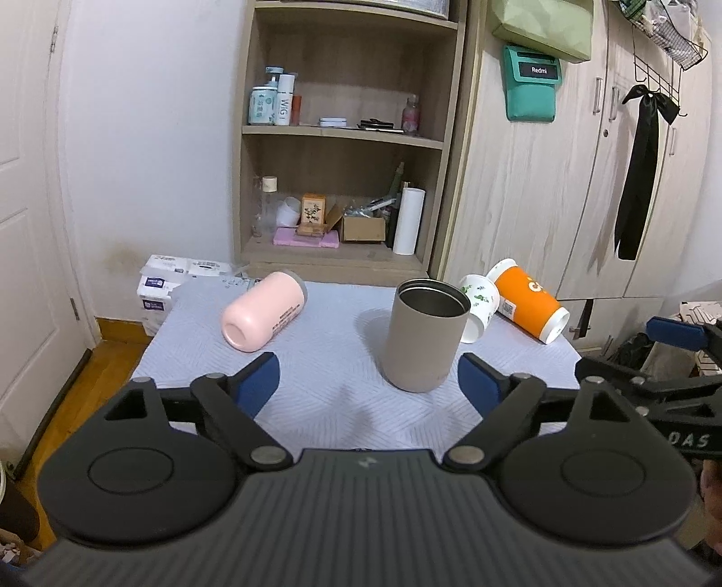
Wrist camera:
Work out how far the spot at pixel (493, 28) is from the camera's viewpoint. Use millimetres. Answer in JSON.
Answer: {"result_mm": 524}
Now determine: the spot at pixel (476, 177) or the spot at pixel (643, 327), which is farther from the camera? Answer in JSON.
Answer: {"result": "spot at pixel (643, 327)"}
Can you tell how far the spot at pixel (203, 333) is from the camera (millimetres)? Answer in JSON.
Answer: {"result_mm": 380}
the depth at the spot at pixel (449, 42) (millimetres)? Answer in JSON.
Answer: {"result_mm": 644}
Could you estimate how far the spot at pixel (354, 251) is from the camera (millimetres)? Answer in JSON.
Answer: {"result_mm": 890}
